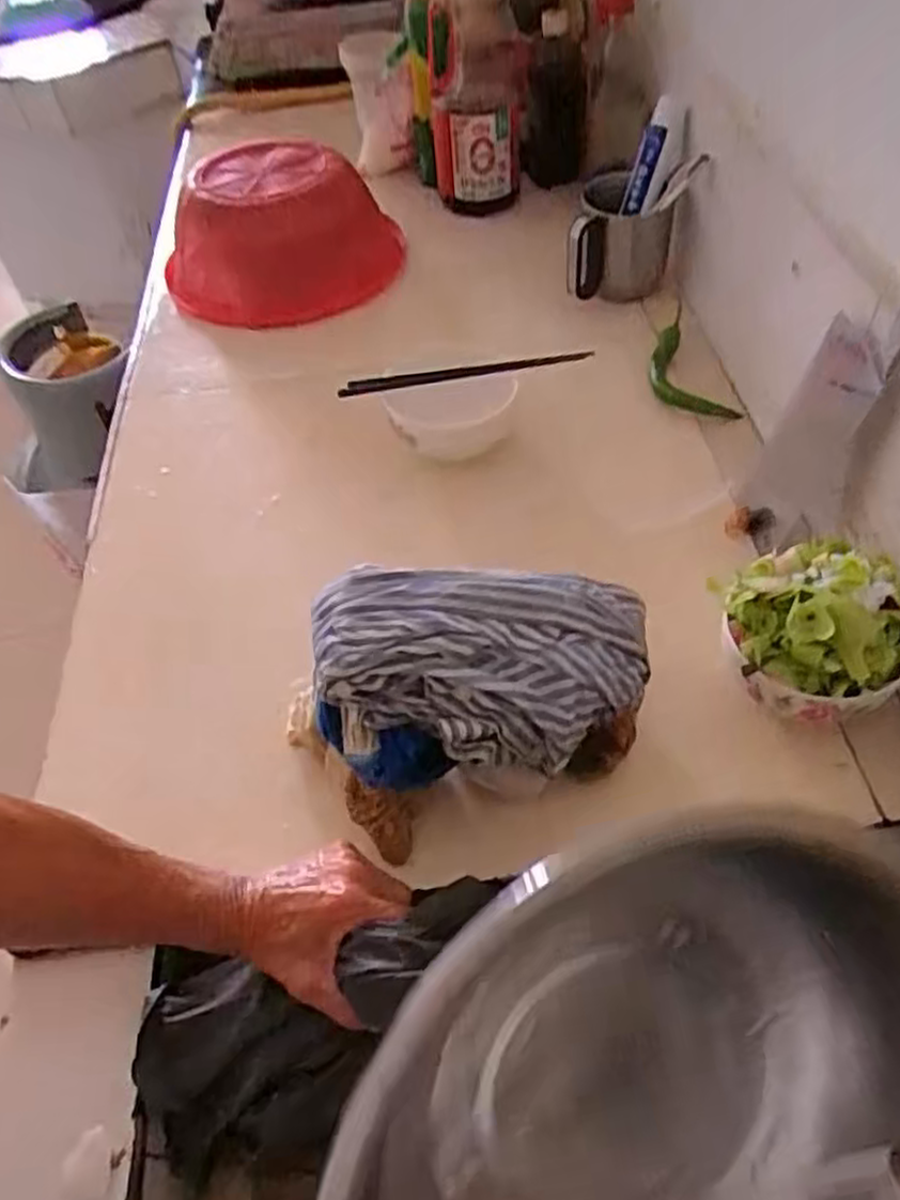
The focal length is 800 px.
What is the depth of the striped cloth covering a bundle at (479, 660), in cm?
49.1
